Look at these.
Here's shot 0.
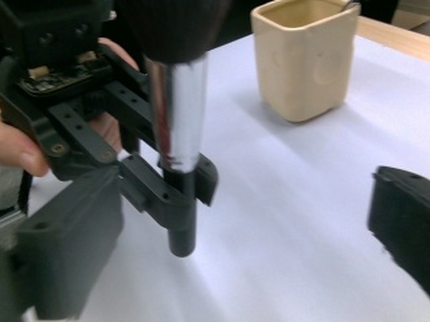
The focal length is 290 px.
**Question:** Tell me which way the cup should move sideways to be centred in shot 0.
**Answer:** Left

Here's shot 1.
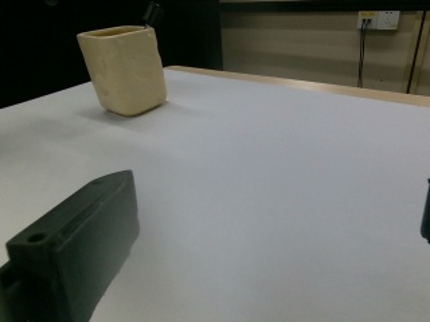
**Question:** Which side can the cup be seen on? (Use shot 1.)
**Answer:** Left

